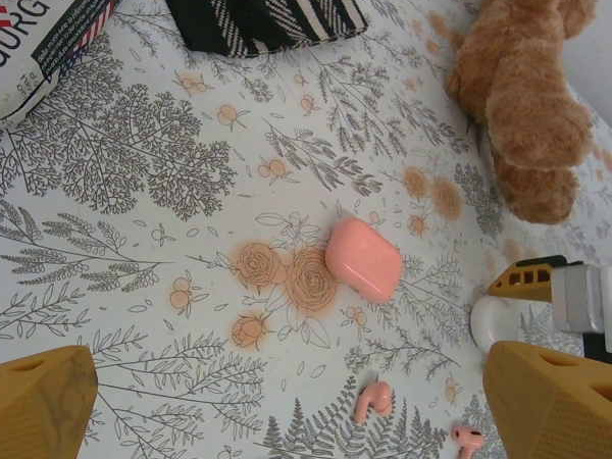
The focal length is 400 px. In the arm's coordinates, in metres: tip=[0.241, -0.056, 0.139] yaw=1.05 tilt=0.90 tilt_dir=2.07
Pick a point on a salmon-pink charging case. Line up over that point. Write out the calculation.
Salmon-pink charging case: pixel (364, 259)
Spot straight below the gripper: (145, 349)
Offset right in the picture ≈ 0.133 m
Offset up in the picture ≈ 0.054 m
Picture right, in the arm's axes = (cos(yaw), sin(yaw)) = (cos(1.05), sin(1.05)) = (0.498, 0.867)
Picture up, in the arm's axes = (-sin(yaw), cos(yaw)) = (-0.867, 0.498)
Move = offset right · picture right + offset up · picture up = 0.133 · (0.498, 0.867) + 0.054 · (-0.867, 0.498) = (0.019, 0.142) m
New position = tip + move = (0.241, -0.056) + (0.019, 0.142) = (0.260, 0.086) m
Length of the move = √(0.019² + 0.142²) = 0.143 m
Lined up already (within 0.02 m)? 0.143 ≥ 0.02, so no
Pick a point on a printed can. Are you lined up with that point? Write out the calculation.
Printed can: pixel (31, 31)
Spot straight below the gripper: (145, 349)
Offset right in the picture ≈ -0.070 m
Offset up in the picture ≈ 0.135 m
Picture right, in the arm's axes = (cos(yaw), sin(yaw)) = (cos(1.05), sin(1.05)) = (0.498, 0.867)
Picture up, in the arm's axes = (-sin(yaw), cos(yaw)) = (-0.867, 0.498)
Move = offset right · picture right + offset up · picture up = -0.070 · (0.498, 0.867) + 0.135 · (-0.867, 0.498) = (-0.152, 0.007) m
New position = tip + move = (0.241, -0.056) + (-0.152, 0.007) = (0.089, -0.049) m
Length of the move = √((-0.152)² + 0.007²) = 0.152 m
Lined up (within 0.02 m)? 0.152 ≥ 0.02, so no
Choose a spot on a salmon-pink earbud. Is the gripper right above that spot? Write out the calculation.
Salmon-pink earbud: pixel (374, 401)
Spot straight below the gripper: (145, 349)
Offset right in the picture ≈ 0.148 m
Offset up in the picture ≈ -0.036 m
Picture right, in the arm's axes = (cos(yaw), sin(yaw)) = (cos(1.05), sin(1.05)) = (0.498, 0.867)
Picture up, in the arm's axes = (-sin(yaw), cos(yaw)) = (-0.867, 0.498)
Move = offset right · picture right + offset up · picture up = 0.148 · (0.498, 0.867) + (-0.036) · (-0.867, 0.498) = (0.105, 0.110) m
New position = tip + move = (0.241, -0.056) + (0.105, 0.110) = (0.346, 0.054) m
Length of the move = √(0.105² + 0.110²) = 0.152 m
Lined up (within 0.02 m)? 0.152 ≥ 0.02, so no
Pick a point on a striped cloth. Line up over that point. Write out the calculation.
Striped cloth: pixel (255, 5)
Spot straight below the gripper: (145, 349)
Offset right in the picture ≈ 0.050 m
Offset up in the picture ≈ 0.225 m
Picture right, in the arm's axes = (cos(yaw), sin(yaw)) = (cos(1.05), sin(1.05)) = (0.498, 0.867)
Picture up, in the arm's axes = (-sin(yaw), cos(yaw)) = (-0.867, 0.498)
Move = offset right · picture right + offset up · picture up = 0.050 · (0.498, 0.867) + 0.225 · (-0.867, 0.498) = (-0.170, 0.155) m
New position = tip + move = (0.241, -0.056) + (-0.170, 0.155) = (0.071, 0.099) m
Length of the move = √((-0.170)² + 0.155²) = 0.230 m
Lined up already (within 0.02 m)? 0.230 ≥ 0.02, so no
